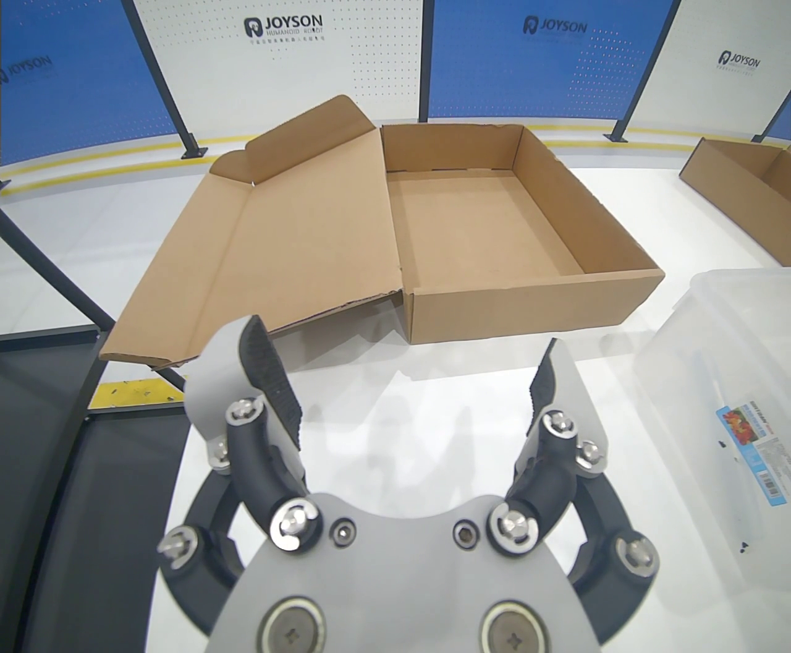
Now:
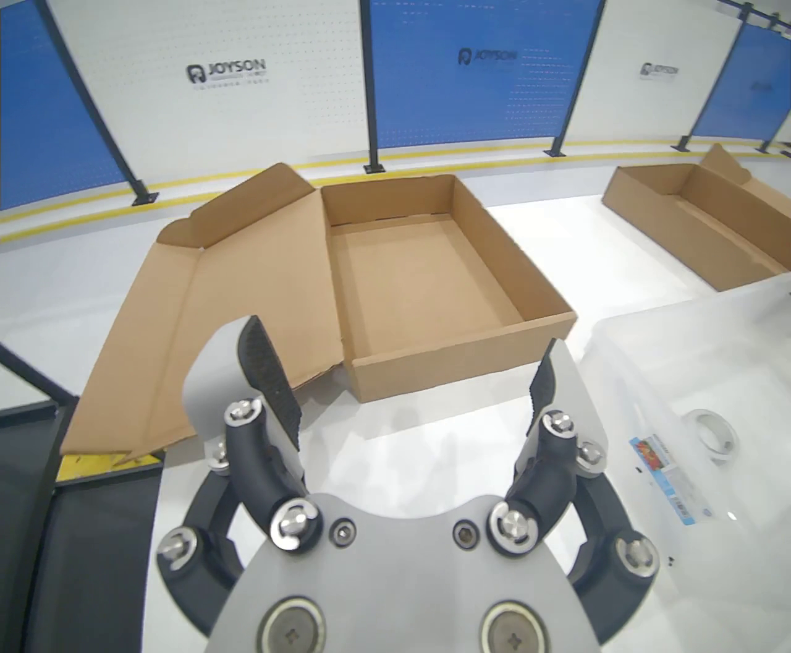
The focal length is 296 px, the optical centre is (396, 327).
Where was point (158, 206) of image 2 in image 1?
[206, 161]
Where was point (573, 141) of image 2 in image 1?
[637, 127]
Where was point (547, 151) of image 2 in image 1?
[608, 135]
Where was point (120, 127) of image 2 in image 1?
[175, 78]
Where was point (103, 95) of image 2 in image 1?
[161, 45]
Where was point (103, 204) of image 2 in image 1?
[154, 156]
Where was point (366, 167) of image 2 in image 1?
hidden
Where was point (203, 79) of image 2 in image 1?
[259, 33]
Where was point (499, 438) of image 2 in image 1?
hidden
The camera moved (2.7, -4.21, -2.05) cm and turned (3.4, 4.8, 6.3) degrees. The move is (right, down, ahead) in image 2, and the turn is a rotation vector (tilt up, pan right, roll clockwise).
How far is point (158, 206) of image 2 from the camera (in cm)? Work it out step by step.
Match in image 1: (206, 161)
Lens distortion: too large to triangulate
Depth by eye ≈ 174.7 cm
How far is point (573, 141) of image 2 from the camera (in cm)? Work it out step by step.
Match in image 1: (637, 127)
Lens distortion: too large to triangulate
Depth by eye ≈ 225.1 cm
